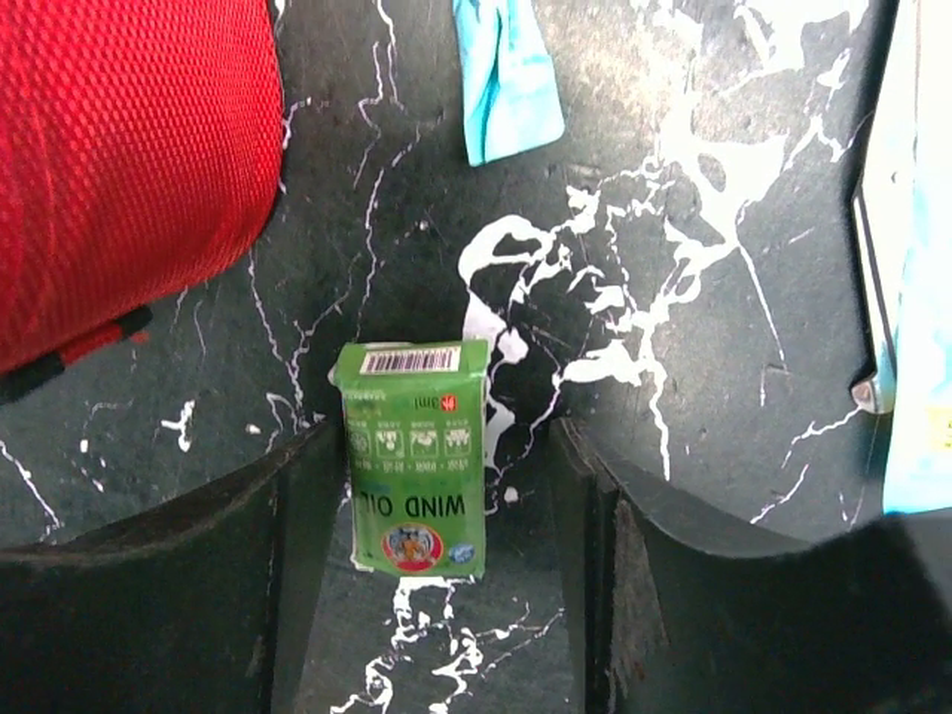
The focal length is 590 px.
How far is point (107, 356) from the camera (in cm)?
15.1
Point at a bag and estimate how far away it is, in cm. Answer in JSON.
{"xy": [140, 107], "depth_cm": 7.4}
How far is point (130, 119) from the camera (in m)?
0.072
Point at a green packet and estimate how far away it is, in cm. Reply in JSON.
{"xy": [414, 397], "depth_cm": 12.7}
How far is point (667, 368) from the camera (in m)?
0.144
